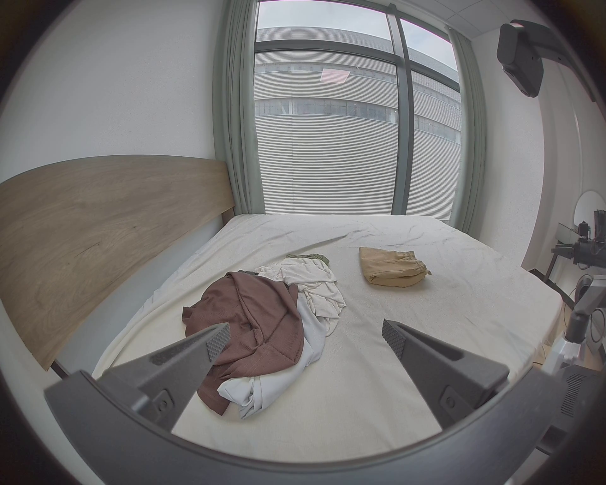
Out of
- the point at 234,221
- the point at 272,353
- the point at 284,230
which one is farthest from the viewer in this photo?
the point at 234,221

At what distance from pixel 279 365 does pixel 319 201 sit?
140.4cm

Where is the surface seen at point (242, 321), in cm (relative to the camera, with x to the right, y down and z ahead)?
(-14.2, 18.2, 34.2)

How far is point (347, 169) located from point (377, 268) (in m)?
1.169

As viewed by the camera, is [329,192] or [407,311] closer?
[407,311]

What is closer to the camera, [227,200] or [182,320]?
[182,320]

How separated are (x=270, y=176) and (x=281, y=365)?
1.424m

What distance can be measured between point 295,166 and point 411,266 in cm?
123.9

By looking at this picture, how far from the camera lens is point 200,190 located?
0.845 metres

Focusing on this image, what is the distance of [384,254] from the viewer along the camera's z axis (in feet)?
2.169

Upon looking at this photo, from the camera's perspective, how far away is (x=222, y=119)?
103.0 cm

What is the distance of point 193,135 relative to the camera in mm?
794

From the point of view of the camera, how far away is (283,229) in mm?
1033

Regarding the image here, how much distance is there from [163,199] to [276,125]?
114.2cm

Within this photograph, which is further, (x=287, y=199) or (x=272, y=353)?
(x=287, y=199)

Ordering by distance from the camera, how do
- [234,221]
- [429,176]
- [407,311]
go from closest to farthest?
[407,311], [234,221], [429,176]

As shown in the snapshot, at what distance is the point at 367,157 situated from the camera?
1.377m

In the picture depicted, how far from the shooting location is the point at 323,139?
1.300 metres

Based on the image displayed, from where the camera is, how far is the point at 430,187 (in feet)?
4.564

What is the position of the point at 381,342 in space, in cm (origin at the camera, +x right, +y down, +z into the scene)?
(18.8, 23.9, 33.3)

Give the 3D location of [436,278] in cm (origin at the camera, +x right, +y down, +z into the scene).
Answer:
(52.2, 14.2, 52.6)

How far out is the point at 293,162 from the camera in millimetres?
1360

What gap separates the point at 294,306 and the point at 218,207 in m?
0.979
